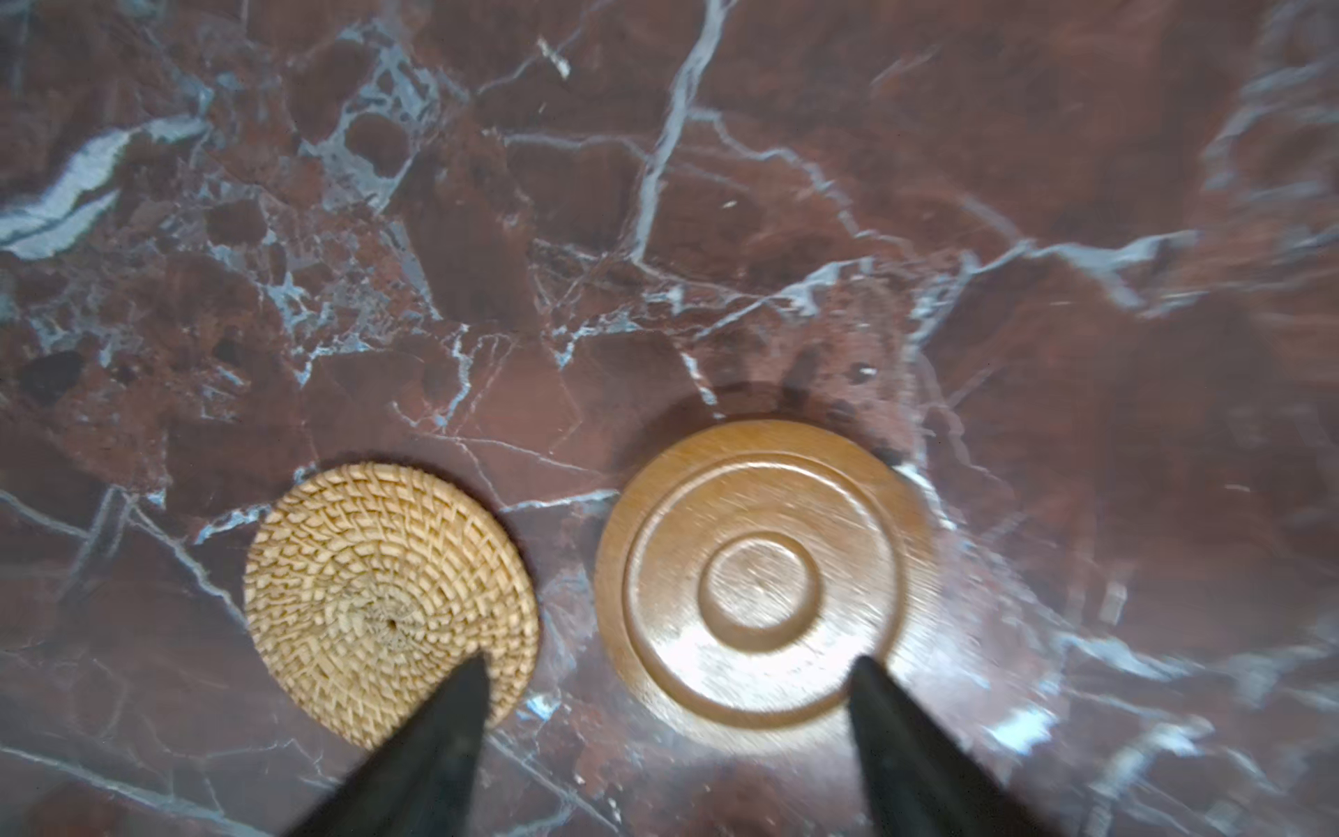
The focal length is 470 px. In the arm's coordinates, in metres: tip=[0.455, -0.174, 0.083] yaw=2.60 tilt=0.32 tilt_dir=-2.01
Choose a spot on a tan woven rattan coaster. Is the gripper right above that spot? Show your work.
Tan woven rattan coaster: pixel (392, 601)
Going straight down, the gripper lands at: (672, 555)
Offset right in the picture ≈ -0.098 m
Offset up in the picture ≈ -0.021 m
Picture right, in the arm's axes = (cos(yaw), sin(yaw)) = (cos(2.60), sin(2.60)) = (-0.857, 0.516)
Picture up, in the arm's axes = (-sin(yaw), cos(yaw)) = (-0.516, -0.857)
Move = offset right × picture right + offset up × picture up = -0.098 × (-0.857, 0.516) + (-0.021) × (-0.516, -0.857) = (0.095, -0.033) m
Goal = tip + move = (0.455, -0.174) + (0.095, -0.033) = (0.550, -0.207) m
Length of the move = √(0.095² + (-0.033)²) = 0.101 m
Lined up (within 0.02 m)? 0.101 ≥ 0.02, so no
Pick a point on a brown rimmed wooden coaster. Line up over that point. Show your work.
Brown rimmed wooden coaster: pixel (761, 579)
Going straight down, the gripper lands at: (672, 555)
Offset right in the picture ≈ 0.030 m
Offset up in the picture ≈ -0.009 m
Picture right, in the arm's axes = (cos(yaw), sin(yaw)) = (cos(2.60), sin(2.60)) = (-0.857, 0.516)
Picture up, in the arm's axes = (-sin(yaw), cos(yaw)) = (-0.516, -0.857)
Move = offset right × picture right + offset up × picture up = 0.030 × (-0.857, 0.516) + (-0.009) × (-0.516, -0.857) = (-0.021, 0.023) m
Goal = tip + move = (0.455, -0.174) + (-0.021, 0.023) = (0.434, -0.151) m
Length of the move = √((-0.021)² + 0.023²) = 0.031 m
Lined up before moving (within 0.02 m)? 0.031 ≥ 0.02, so no
